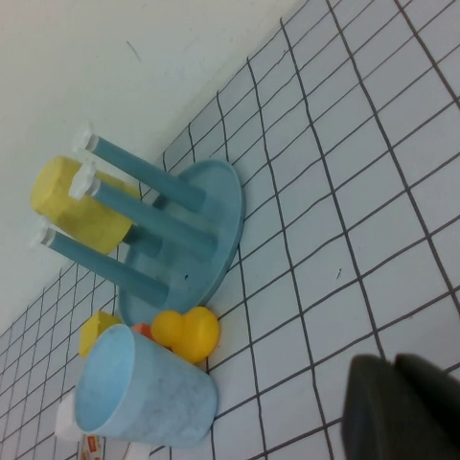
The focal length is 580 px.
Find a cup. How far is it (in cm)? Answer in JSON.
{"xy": [145, 393], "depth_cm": 35.2}
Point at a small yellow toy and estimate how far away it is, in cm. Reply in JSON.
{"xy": [187, 331], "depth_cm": 41.5}
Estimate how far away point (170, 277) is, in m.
0.490
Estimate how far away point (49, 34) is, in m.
0.532
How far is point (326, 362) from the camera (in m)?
0.333
